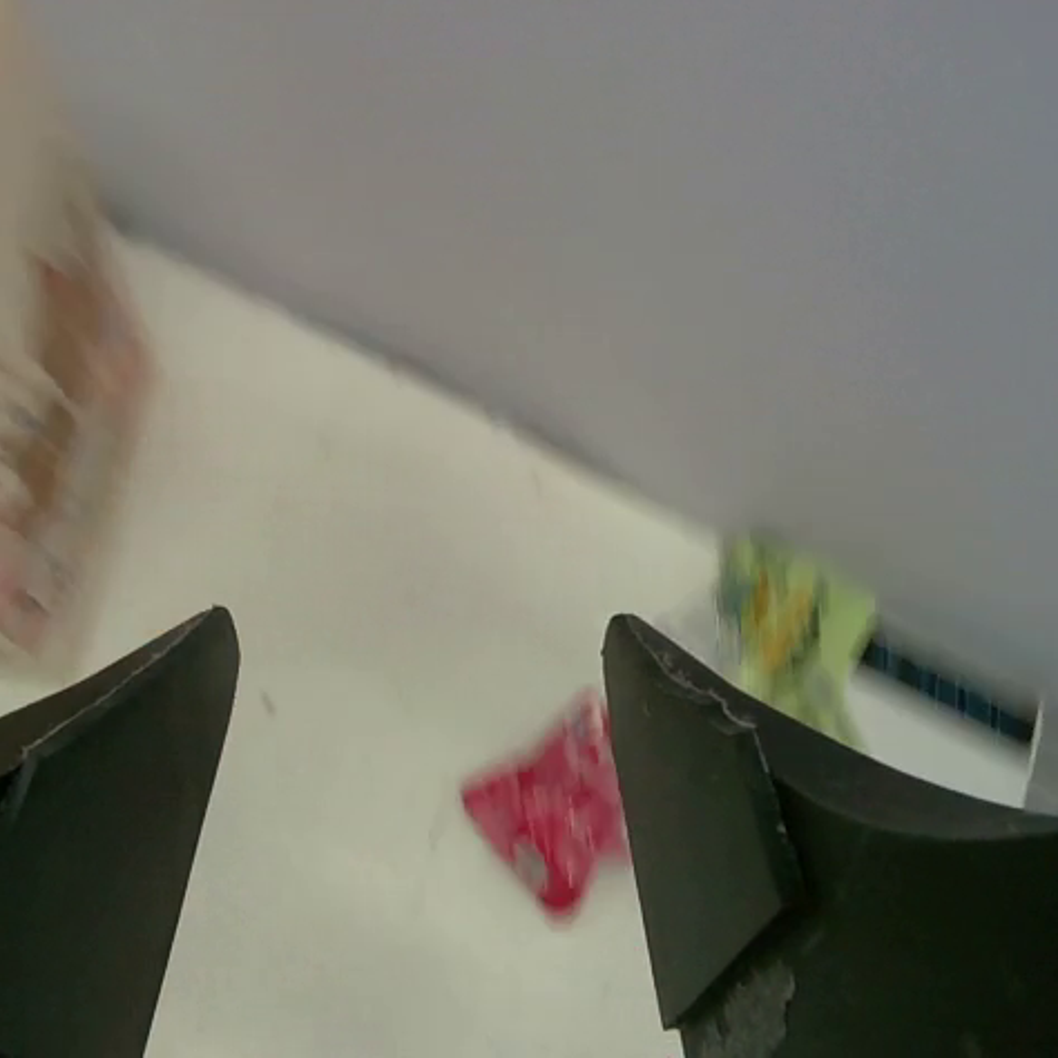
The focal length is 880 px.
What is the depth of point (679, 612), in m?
0.521
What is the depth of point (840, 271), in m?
0.350
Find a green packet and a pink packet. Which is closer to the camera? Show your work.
Green packet: pixel (795, 623), depth: about 50.9 cm
Pink packet: pixel (547, 811), depth: about 45.0 cm
Compare the depths: 45.0 < 50.9
Closer: pink packet
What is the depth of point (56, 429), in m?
0.429
